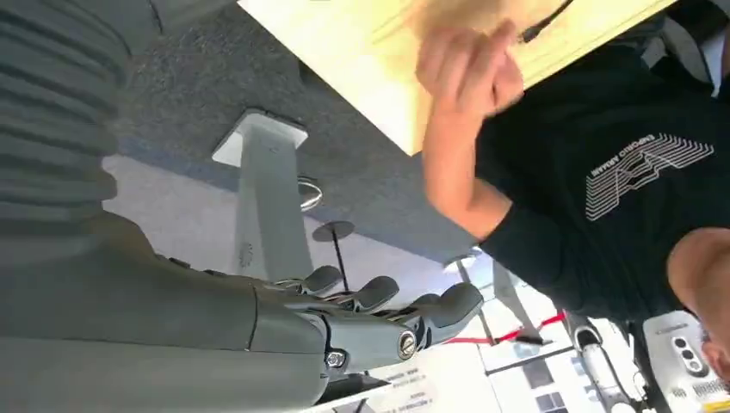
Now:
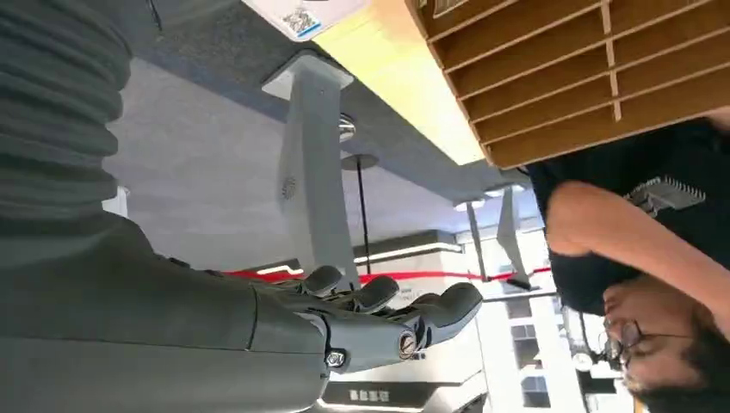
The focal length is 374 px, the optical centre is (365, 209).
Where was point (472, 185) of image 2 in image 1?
[459, 242]
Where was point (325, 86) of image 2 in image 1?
[278, 145]
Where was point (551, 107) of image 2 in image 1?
out of view
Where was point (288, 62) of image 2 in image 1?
[235, 124]
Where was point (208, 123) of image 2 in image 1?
[163, 206]
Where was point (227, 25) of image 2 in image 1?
[163, 91]
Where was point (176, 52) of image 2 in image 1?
[114, 128]
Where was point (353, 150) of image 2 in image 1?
[324, 217]
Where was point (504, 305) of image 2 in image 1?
[521, 372]
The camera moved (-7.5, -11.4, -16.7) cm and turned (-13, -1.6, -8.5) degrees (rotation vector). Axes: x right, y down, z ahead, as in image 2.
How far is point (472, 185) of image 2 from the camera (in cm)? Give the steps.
In image 1: (459, 242)
Lens distortion: small
Corrected for the turn = (459, 242) rotated by (13, 1.6, 8.5) degrees = (471, 171)
Disparity in y = 171 - 185 = -14 px
Pixels from centre = 171 - 209 = -38 px
Depth = (focal length * move down - pixels from centre * move ahead) / disparity = (374 * (-11.4) - (-38) * (-16.7)) / (-14) = (-4263.6 - 634.6) / (-14) = -4898.2 / (-14) = 349.9 cm
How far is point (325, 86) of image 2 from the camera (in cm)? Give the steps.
In image 1: (278, 145)
Lens distortion: small
Corrected for the turn = (278, 145) rotated by (13, 1.6, 8.5) degrees = (301, 41)
Disparity in y = 41 - 86 = -45 px
Pixels from centre = 41 - 209 = -168 px
Depth = (focal length * move down - pixels from centre * move ahead) / disparity = (374 * (-11.4) - (-168) * (-16.7)) / (-45) = (-4263.6 - 2805.6) / (-45) = -7069.2 / (-45) = 157.1 cm
